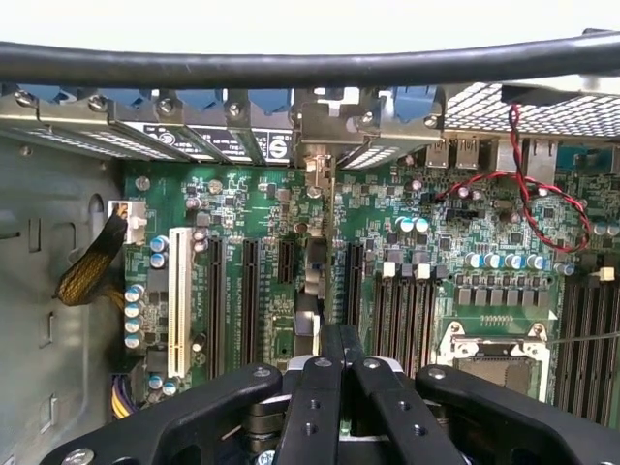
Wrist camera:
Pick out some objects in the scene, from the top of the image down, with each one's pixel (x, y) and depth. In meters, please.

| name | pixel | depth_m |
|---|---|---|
| white expansion slot | [179, 238] | 0.215 |
| blue silver capacitor | [160, 243] | 0.220 |
| black memory slot | [287, 247] | 0.225 |
| blue silver capacitor | [158, 261] | 0.221 |
| black memory slot | [354, 264] | 0.227 |
| black memory slot | [216, 268] | 0.222 |
| green motherboard | [462, 281] | 0.239 |
| black memory slot | [399, 285] | 0.228 |
| black memory slot | [383, 286] | 0.231 |
| black memory slot | [250, 287] | 0.227 |
| black memory slot | [573, 287] | 0.242 |
| blue silver capacitor | [135, 293] | 0.221 |
| black memory slot | [590, 294] | 0.241 |
| black memory slot | [425, 304] | 0.235 |
| blue silver capacitor | [132, 325] | 0.221 |
| blue silver capacitor | [133, 341] | 0.222 |
| black memory slot | [609, 345] | 0.249 |
| black memory slot | [595, 355] | 0.248 |
| black memory slot | [408, 357] | 0.239 |
| blue silver capacitor | [155, 383] | 0.226 |

